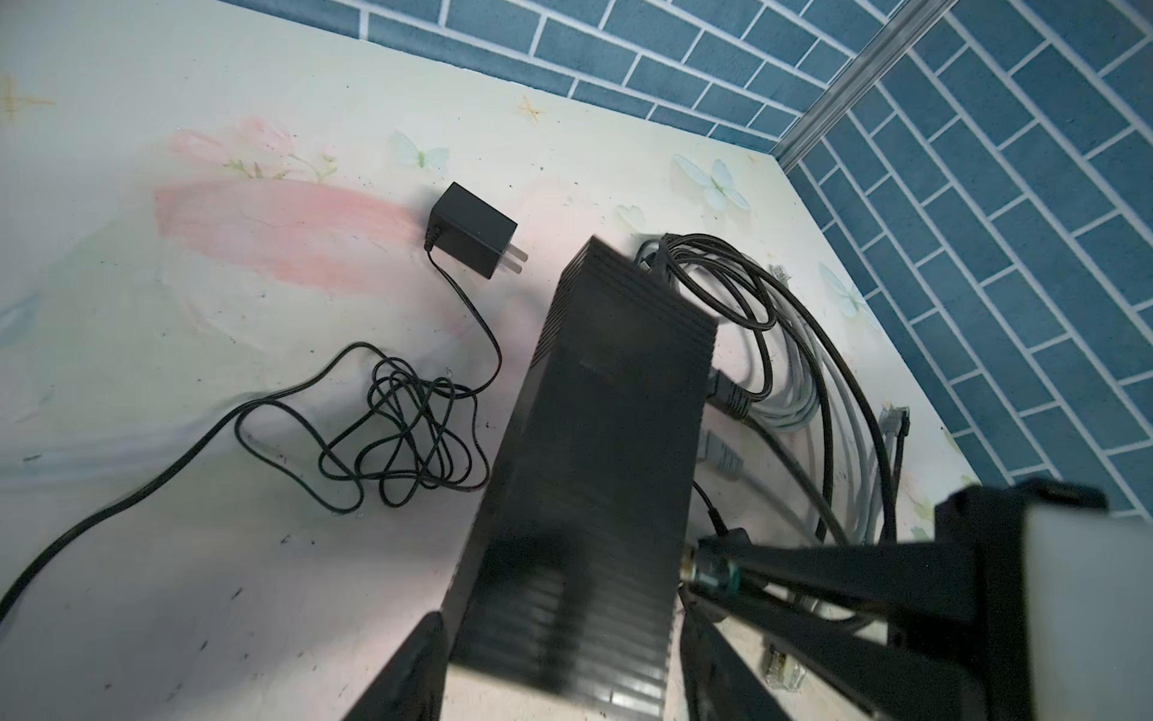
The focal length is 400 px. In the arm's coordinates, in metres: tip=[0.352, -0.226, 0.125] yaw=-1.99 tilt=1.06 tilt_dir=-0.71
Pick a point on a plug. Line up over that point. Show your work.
Plug: pixel (470, 231)
Spot straight below the gripper: (525, 631)
Error right in the picture ≈ -0.017 m
Error up in the picture ≈ 0.208 m
Picture right, in the arm's axes = (cos(yaw), sin(yaw)) = (cos(-1.99), sin(-1.99)) = (-0.407, -0.913)
Picture up, in the arm's axes = (-sin(yaw), cos(yaw)) = (0.913, -0.407)
Move = error right × picture right + error up × picture up = -0.017 × (-0.407, -0.913) + 0.208 × (0.913, -0.407) = (0.197, -0.069) m
Goal = tip + move = (0.352, -0.226) + (0.197, -0.069) = (0.549, -0.295) m
Distance to move = √(0.197² + (-0.069)²) = 0.209 m
Already lined up (within 0.02 m)? 0.209 ≥ 0.02, so no
